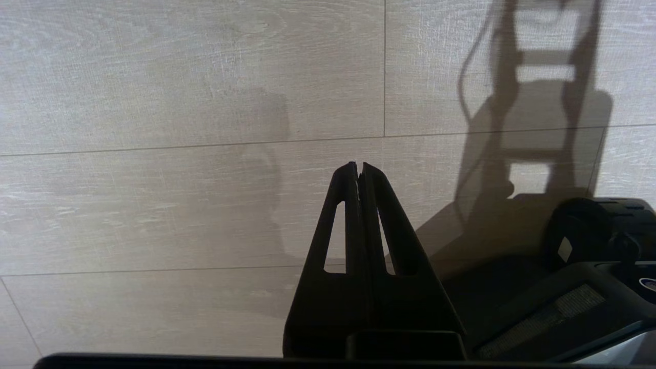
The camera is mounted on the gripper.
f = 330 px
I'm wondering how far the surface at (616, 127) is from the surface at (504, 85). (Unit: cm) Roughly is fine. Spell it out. sixteen centimetres
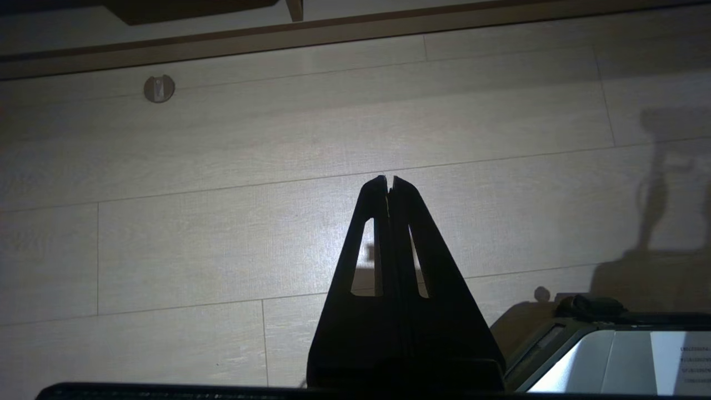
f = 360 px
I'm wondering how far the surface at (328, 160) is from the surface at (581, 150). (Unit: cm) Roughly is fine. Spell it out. forty-five centimetres
